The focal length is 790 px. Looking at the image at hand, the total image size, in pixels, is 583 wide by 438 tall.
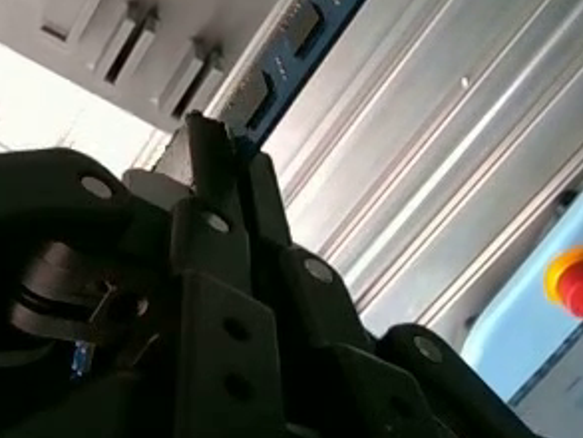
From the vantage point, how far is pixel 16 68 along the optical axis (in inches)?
14.86

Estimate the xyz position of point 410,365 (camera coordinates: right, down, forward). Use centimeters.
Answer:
(1.8, 2.3, 12.6)

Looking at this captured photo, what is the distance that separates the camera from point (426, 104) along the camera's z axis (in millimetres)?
417

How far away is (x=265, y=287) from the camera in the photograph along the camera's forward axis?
0.13 metres

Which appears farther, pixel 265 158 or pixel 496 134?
pixel 496 134

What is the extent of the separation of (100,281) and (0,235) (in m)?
0.02

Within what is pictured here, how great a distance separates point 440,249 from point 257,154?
1.037 feet

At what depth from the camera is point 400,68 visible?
405 millimetres

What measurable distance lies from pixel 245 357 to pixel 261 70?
94 mm

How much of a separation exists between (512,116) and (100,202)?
1.141 ft

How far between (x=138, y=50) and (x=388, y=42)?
12.4 cm

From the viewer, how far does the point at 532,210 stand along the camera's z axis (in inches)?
18.04

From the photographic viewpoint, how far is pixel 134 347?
0.346 feet

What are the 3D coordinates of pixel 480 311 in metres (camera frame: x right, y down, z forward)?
(0.109, 0.055, 0.487)

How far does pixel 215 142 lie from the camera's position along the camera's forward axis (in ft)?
0.53

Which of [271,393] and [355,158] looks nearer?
[271,393]

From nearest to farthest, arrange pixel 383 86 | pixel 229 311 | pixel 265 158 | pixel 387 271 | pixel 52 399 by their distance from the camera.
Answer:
pixel 52 399 < pixel 229 311 < pixel 265 158 < pixel 383 86 < pixel 387 271

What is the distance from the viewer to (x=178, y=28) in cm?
37.3

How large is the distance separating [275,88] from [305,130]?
0.25 metres

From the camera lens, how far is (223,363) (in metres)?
0.09

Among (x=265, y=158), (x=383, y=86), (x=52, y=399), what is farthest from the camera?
(x=383, y=86)

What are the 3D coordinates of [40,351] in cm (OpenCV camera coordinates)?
(-3.5, 1.9, 10.7)

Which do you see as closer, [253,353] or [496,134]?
[253,353]
